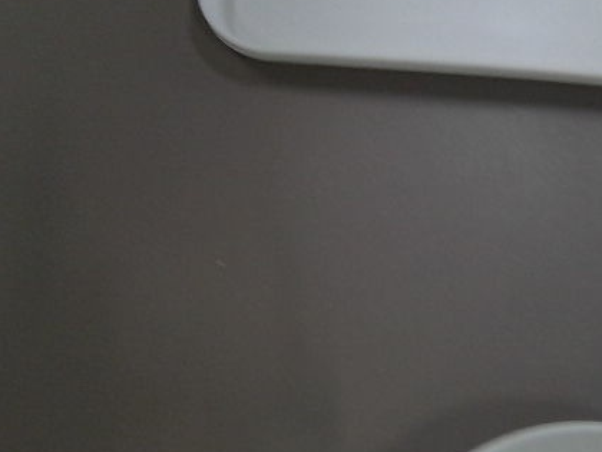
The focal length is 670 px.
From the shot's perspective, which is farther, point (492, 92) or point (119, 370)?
point (492, 92)

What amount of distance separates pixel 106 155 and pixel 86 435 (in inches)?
4.74

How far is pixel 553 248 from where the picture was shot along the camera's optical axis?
0.958 ft

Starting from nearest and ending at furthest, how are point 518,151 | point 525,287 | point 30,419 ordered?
point 30,419
point 525,287
point 518,151

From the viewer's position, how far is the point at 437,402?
265 mm

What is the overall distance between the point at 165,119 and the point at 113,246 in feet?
0.21

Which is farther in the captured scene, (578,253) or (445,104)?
(445,104)

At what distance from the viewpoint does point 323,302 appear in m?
0.28

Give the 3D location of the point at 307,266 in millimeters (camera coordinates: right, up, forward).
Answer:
(3, -17, 288)

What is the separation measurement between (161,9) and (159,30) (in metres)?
0.01

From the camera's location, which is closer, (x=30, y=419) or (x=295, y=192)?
(x=30, y=419)

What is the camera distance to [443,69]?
31.9 centimetres

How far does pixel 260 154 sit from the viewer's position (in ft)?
1.01

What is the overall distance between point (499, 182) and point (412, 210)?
44 millimetres

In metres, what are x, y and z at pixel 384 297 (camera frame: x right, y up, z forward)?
(0.036, -0.031, 0.283)

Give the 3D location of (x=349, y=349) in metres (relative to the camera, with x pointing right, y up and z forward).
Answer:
(0.020, -0.051, 0.274)

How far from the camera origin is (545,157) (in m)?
0.31

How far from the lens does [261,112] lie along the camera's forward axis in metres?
0.32

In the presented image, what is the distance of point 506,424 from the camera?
26.2 cm

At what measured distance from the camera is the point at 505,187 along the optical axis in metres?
0.30

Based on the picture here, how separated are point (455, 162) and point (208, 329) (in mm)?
134

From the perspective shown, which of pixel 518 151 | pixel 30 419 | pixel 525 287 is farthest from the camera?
pixel 518 151

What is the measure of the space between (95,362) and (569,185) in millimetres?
222
